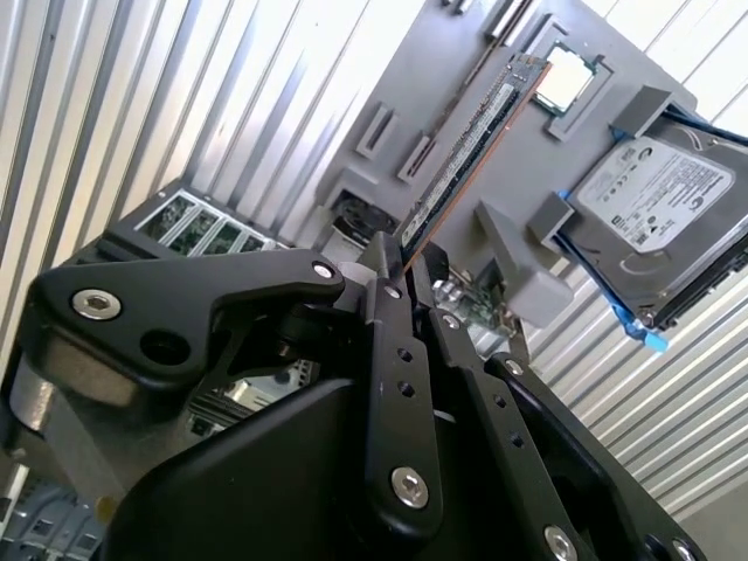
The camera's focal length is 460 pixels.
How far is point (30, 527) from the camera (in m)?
0.367
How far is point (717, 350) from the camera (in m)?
0.443
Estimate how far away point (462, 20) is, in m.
0.307
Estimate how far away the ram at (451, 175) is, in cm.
12.8
